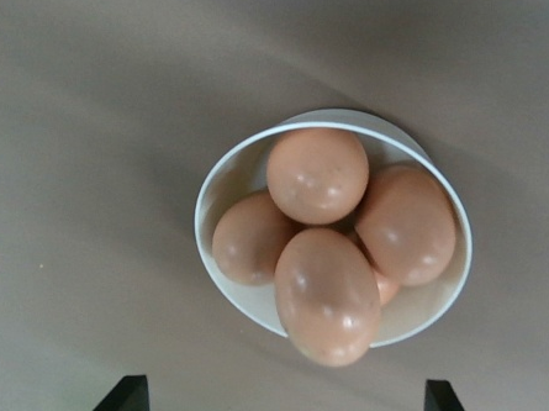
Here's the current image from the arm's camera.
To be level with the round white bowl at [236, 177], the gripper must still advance 5.6 cm.
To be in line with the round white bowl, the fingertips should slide 2.7 cm to the left.
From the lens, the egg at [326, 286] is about 18.8 cm away.
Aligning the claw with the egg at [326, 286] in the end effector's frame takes 1.3 cm to the right and 2.9 cm up.
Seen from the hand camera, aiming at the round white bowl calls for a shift up.
